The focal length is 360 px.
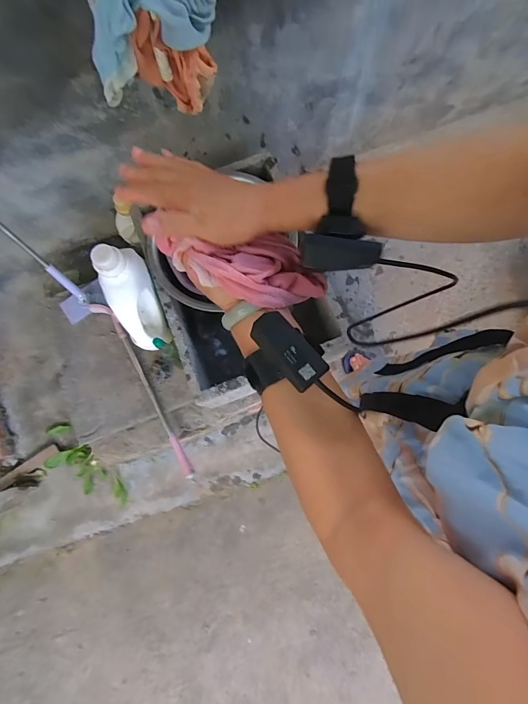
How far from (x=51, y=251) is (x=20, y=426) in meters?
0.657

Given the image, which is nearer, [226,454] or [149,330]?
[149,330]

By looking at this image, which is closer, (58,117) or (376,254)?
(376,254)

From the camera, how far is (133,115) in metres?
0.954

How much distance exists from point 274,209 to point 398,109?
132.7cm

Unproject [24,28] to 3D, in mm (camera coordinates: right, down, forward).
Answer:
(-454, -614, 684)

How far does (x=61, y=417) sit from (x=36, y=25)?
3.752 feet

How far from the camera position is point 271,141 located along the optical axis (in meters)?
1.226

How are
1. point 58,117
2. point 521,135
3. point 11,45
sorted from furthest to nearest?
point 58,117 → point 11,45 → point 521,135

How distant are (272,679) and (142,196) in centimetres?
158.1

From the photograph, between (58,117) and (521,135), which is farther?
(58,117)

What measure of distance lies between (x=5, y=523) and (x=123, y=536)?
0.432 m

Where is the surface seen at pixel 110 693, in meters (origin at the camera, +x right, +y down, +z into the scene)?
(-0.538, 1.197, 1.263)

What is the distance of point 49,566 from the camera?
1346 millimetres

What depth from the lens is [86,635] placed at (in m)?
1.303

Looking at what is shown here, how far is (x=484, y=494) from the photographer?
214 mm

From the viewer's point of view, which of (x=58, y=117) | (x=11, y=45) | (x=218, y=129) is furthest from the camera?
(x=218, y=129)

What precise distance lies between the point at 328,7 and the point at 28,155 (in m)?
0.832

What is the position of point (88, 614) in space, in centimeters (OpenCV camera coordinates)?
(-64.6, 96.3, 132.4)

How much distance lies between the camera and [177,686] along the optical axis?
127.0 cm

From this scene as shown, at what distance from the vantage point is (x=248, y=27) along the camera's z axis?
84.3cm

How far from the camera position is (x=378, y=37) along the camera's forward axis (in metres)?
1.000

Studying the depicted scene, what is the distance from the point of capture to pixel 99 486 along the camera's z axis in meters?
1.368
